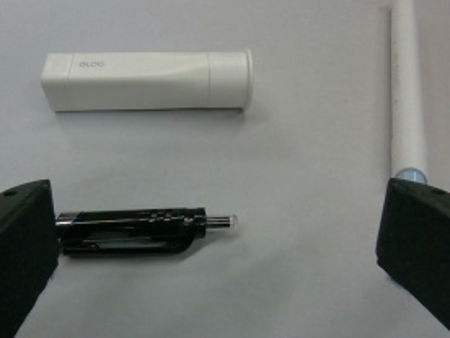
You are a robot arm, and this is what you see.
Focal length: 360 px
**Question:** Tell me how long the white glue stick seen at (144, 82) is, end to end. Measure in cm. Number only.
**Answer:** 8.9

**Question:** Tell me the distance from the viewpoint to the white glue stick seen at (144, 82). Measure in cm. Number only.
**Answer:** 15.0

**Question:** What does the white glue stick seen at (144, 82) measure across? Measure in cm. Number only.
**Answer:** 2.4

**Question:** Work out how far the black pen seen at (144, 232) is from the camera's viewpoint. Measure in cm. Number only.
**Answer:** 12.2

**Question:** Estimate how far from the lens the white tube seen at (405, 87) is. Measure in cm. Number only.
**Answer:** 17.4

